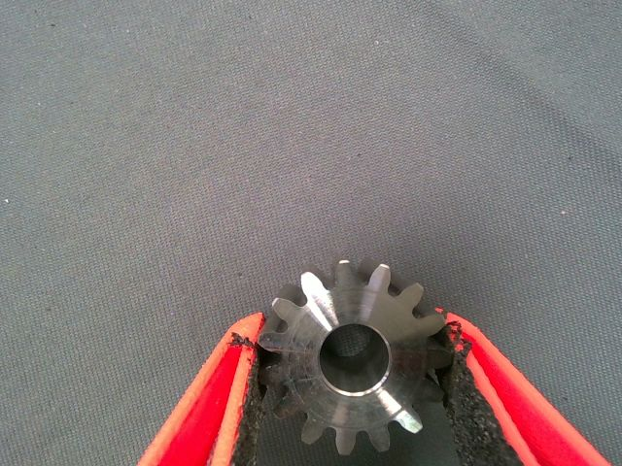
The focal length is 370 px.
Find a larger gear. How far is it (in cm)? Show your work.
Location: (360, 387)
Endpoints: (275, 359), (448, 354)
Apparent size = sqrt((448 - 275)^2 + (359 - 354)^2) = 173 px
True size: about 3.7 cm
Depth = focal length * true size / apparent size = 370 * 3.7 / 173 = 7.9 cm
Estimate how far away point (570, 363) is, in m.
0.106
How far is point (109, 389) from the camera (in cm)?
10.4
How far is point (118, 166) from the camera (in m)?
0.105
